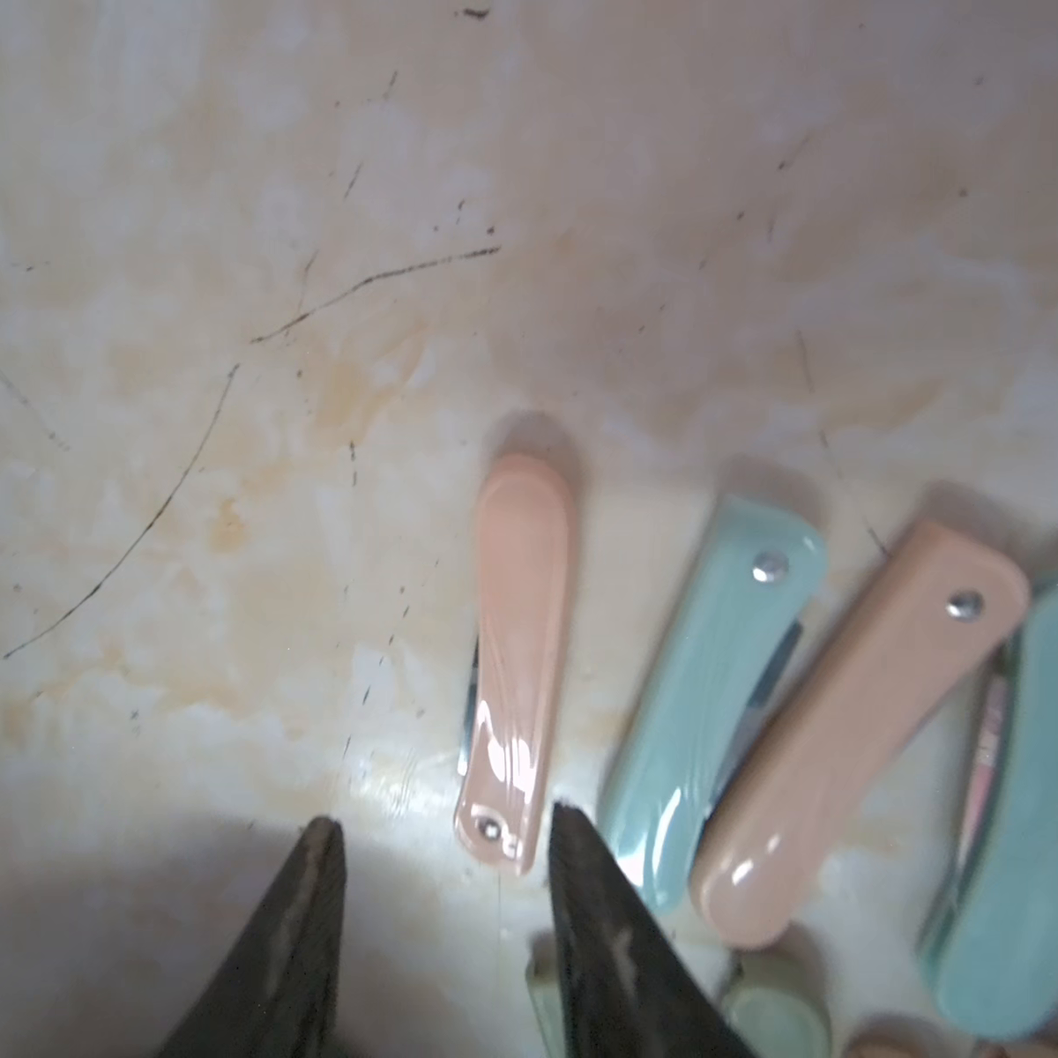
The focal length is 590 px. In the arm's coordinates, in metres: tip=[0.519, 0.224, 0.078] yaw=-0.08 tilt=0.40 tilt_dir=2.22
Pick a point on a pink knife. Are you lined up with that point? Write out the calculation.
Pink knife: at (518, 641)
Where the gripper would land: (512, 700)
Offset right in the picture ≈ 0.002 m
Offset up in the picture ≈ 0.015 m
Picture right, in the arm's axes = (cos(yaw), sin(yaw)) = (cos(-0.08), sin(-0.08)) = (0.997, -0.080)
Picture up, in the arm's axes = (-sin(yaw), cos(yaw)) = (0.080, 0.997)
Move = offset right × picture right + offset up × picture up = 0.002 × (0.997, -0.080) + 0.015 × (0.080, 0.997) = (0.003, 0.015) m
Target = tip + move = (0.519, 0.224) + (0.003, 0.015) = (0.522, 0.239) m
Length of the move = √(0.003² + 0.015²) = 0.015 m
Lined up (within 0.02 m)? 0.015 < 0.02, so yes
